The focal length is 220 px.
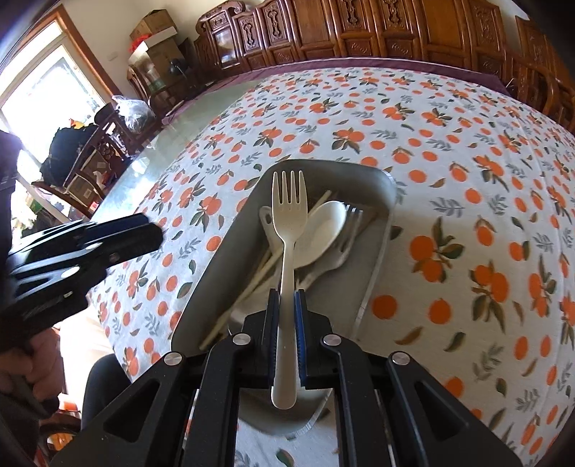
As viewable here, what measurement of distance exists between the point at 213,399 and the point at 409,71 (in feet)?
2.128

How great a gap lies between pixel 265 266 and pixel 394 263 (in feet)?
0.377

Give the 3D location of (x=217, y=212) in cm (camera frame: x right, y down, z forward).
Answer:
(-9.1, -4.0, 28.4)

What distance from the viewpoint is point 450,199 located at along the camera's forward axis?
18.2 cm

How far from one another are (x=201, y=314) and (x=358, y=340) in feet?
0.420

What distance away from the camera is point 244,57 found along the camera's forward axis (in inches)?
44.11

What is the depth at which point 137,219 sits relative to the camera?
0.455 ft

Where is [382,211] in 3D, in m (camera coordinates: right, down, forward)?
(0.090, -0.029, 0.192)

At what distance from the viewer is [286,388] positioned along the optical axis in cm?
9.3

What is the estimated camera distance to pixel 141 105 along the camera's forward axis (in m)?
1.244

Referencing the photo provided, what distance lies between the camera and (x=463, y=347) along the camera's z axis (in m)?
0.117

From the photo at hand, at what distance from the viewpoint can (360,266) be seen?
0.602ft

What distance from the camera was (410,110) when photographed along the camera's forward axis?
0.896ft

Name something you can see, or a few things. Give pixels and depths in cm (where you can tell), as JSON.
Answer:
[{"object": "window", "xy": [53, 93]}, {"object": "white spoon", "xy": [323, 230], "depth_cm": 17.7}, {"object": "white plastic fork", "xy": [289, 201], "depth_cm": 17.1}, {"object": "grey metal tray", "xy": [390, 187], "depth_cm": 15.7}]

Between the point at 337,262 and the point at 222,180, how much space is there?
22.5 cm

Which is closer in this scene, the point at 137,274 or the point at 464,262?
the point at 464,262

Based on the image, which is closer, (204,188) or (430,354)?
(430,354)

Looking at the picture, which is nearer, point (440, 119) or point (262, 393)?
point (262, 393)
